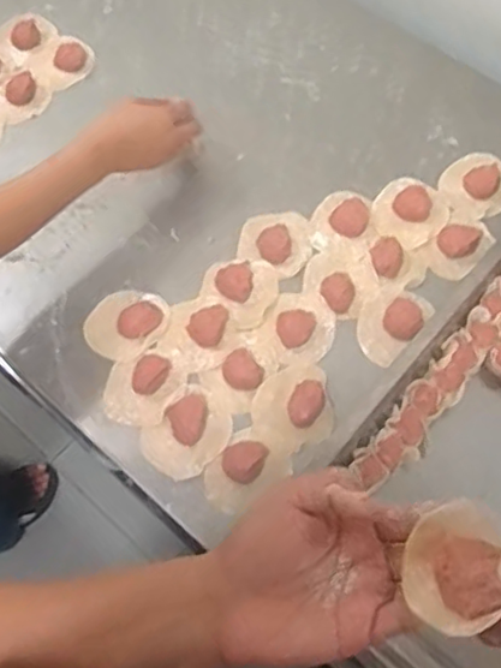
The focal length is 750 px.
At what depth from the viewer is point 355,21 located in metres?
0.942

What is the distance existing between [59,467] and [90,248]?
3.022ft

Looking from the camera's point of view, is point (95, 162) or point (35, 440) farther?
point (35, 440)

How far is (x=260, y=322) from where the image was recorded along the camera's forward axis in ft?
2.454

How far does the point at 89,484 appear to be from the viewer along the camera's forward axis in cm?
160.4

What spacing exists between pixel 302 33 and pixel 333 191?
0.837 feet

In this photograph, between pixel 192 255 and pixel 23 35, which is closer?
pixel 192 255

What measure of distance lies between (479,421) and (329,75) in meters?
0.456

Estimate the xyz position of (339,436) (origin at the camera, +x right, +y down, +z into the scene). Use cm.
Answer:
(7.8, 8.9, 65.3)

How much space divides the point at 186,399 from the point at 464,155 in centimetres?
41.4

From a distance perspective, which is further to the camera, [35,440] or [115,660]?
[35,440]

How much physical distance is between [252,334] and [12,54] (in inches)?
19.72

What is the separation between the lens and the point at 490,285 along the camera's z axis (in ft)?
2.344

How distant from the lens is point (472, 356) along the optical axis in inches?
26.95

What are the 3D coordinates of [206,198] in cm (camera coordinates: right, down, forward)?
(-4.9, -15.0, 82.2)

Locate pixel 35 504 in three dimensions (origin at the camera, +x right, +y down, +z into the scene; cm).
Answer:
(-44.5, 35.1, 159.0)

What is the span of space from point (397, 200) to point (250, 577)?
52.4cm

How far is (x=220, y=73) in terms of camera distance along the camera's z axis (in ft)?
2.963

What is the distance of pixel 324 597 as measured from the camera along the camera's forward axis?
384mm

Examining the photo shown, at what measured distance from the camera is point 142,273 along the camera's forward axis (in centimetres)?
78.3

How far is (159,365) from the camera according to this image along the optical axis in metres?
0.717

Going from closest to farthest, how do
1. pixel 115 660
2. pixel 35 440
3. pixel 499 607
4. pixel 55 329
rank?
pixel 499 607 → pixel 115 660 → pixel 55 329 → pixel 35 440

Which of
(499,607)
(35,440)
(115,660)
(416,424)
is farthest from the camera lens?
(35,440)
